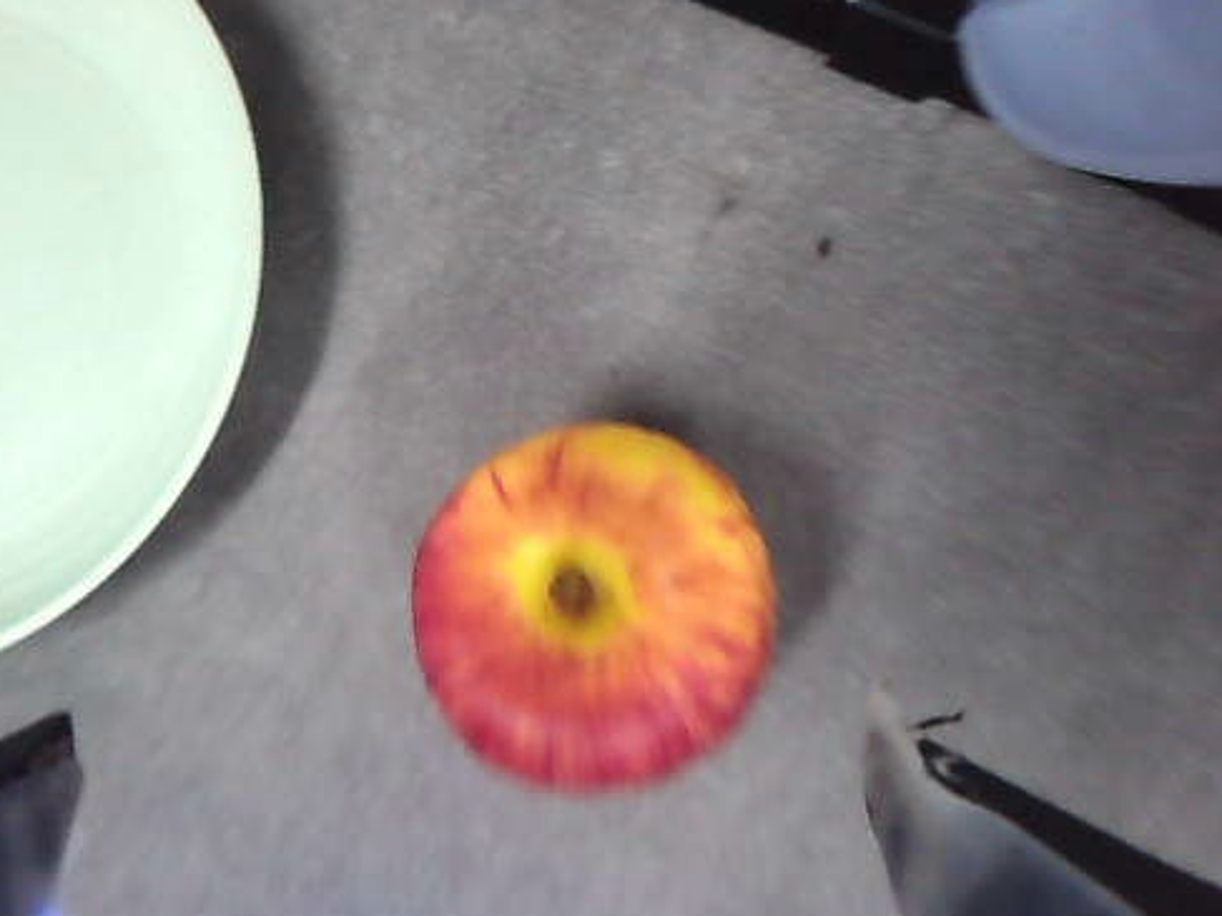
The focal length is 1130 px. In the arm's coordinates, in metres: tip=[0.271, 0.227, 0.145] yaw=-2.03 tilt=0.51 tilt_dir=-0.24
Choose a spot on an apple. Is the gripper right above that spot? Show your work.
Apple: at (595, 598)
Where the gripper would land: (526, 720)
Offset right in the image: about 0.013 m
Offset up in the image: about 0.022 m
Image right, in the arm's axes = (cos(yaw), sin(yaw)) = (cos(-2.03), sin(-2.03)) = (-0.443, -0.896)
Image up, in the arm's axes = (-sin(yaw), cos(yaw)) = (0.896, -0.443)
Move = offset right * image right + offset up * image up = 0.013 * (-0.443, -0.896) + 0.022 * (0.896, -0.443) = (0.014, -0.021) m
Target = tip + move = (0.271, 0.227) + (0.014, -0.021) = (0.285, 0.206) m
Length of the move = sqrt(0.014^2 + (-0.021)^2) = 0.025 m
Lined up (within 0.02 m)? 0.025 >= 0.02, so no
